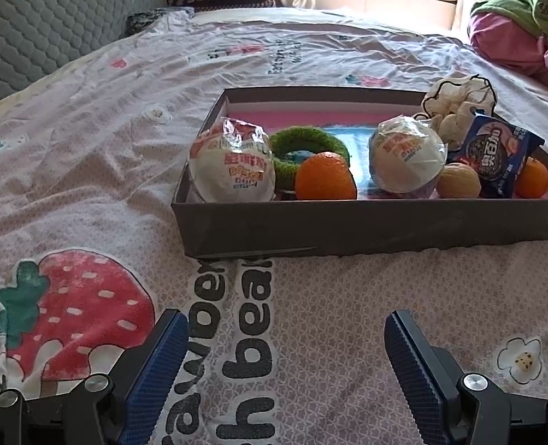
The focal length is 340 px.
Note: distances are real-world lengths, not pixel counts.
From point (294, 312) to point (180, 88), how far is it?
0.371m

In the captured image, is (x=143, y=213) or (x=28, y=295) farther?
(x=143, y=213)

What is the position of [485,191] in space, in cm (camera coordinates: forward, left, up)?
(21.9, -16.0, 2.4)

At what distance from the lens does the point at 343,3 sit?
2372mm

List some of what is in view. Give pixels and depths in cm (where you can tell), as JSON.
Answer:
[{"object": "shallow grey box", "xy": [382, 227], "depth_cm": 17.9}, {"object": "pale round fruit", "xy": [457, 180], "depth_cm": 20.1}, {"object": "white cloth", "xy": [456, 103], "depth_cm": 27.5}, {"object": "blue cookie packet", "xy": [494, 156], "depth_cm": 21.2}, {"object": "green ring", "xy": [311, 140]}]

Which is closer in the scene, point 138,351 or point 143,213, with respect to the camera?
point 138,351

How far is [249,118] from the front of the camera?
0.343 m

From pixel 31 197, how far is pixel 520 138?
1.318 feet

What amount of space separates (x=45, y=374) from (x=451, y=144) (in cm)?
32.3

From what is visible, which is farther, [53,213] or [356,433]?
[53,213]

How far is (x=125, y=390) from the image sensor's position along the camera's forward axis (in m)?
0.069

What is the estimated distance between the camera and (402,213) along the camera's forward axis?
0.568 ft

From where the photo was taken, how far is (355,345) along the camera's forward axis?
144 millimetres

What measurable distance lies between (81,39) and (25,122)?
65.5 cm

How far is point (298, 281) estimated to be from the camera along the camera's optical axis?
0.566ft

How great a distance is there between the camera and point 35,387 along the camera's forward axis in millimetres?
116

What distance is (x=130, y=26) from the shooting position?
1.085 meters

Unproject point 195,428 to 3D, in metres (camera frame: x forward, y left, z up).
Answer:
(0.113, 0.032, -0.081)
